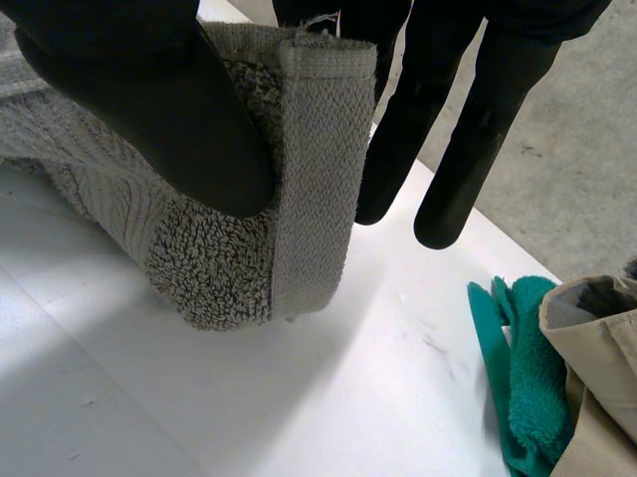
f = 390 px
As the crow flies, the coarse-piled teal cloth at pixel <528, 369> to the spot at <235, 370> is 16.9 cm.
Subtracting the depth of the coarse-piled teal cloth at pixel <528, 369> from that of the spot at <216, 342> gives -6.3 cm.
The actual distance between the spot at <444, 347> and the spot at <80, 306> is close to 21.2 cm.
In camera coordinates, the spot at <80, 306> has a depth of 13.9 cm.
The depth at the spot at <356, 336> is 21.8 cm.
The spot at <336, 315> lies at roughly 22.1 cm from the camera.
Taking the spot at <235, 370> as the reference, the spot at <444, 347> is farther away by 9.9 cm.
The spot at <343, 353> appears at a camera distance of 20.3 cm.
